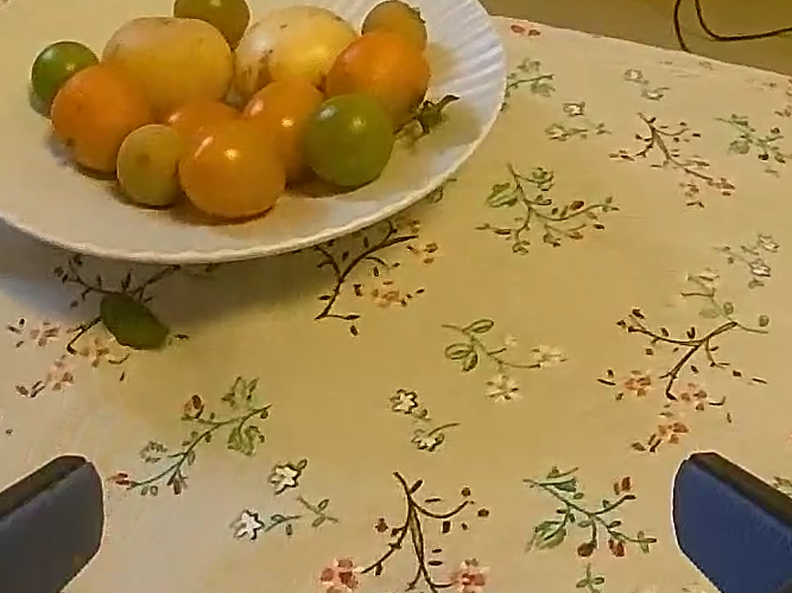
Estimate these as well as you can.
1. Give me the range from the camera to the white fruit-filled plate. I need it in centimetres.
28.8 cm
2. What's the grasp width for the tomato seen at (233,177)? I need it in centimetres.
3.1 cm
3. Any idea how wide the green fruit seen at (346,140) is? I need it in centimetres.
2.8 cm
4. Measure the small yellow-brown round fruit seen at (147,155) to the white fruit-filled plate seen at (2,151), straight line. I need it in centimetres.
6.0 cm
